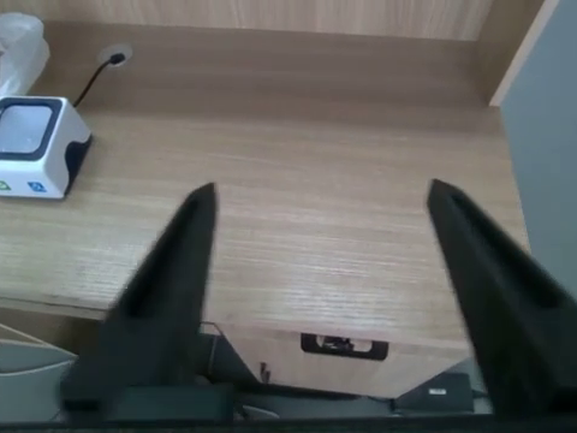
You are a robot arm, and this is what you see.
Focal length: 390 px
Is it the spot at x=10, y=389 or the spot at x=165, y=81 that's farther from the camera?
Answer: spot at x=10, y=389
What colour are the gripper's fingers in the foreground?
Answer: The gripper's fingers are black.
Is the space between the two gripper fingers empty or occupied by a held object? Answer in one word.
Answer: Empty
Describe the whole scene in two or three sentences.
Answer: A gripper with two dark fingers is held over a mostly bare, light wood-grain surface. On the left sits a small boxy white device with a dark-rimmed top, near a crumpled translucent plastic item and a black cable going to a round fitting. Below the front edge of the surface is a wooden panel with a dark, rounded rectangular fitting, and a grey panel stands on the right.
